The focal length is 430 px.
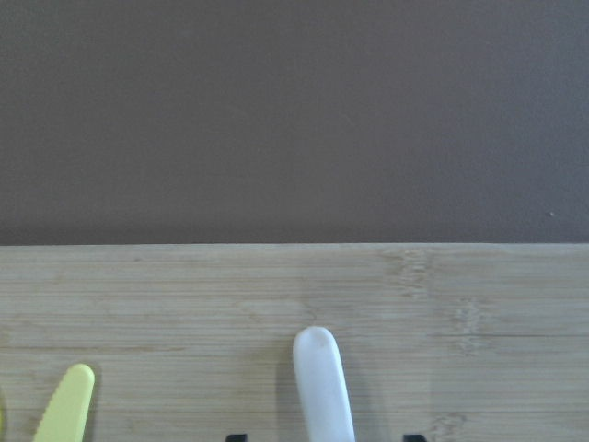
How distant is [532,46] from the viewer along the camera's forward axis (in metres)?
0.174

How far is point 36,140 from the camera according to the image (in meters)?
0.177

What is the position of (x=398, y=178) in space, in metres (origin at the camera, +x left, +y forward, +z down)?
(-0.043, 0.177, -0.019)

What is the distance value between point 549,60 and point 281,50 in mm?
110

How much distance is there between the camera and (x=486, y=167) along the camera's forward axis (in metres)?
0.177

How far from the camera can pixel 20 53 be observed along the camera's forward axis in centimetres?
17.5

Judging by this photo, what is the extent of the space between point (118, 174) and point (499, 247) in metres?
0.155

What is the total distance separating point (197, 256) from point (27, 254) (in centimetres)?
6.5

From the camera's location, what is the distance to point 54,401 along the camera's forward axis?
0.164 m

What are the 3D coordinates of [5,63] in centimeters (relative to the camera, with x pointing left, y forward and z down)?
(11.9, 17.5, -6.6)

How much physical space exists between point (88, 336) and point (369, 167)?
130 mm

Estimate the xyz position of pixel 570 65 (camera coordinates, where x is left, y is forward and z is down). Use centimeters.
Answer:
(-11.3, 17.4, -6.5)

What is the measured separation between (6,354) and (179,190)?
3.62 inches

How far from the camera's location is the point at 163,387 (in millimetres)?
166

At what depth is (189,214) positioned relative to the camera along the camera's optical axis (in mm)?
178

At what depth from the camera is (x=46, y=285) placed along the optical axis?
0.539 feet

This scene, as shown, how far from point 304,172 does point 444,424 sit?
0.374 ft

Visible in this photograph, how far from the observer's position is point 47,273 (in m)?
0.164
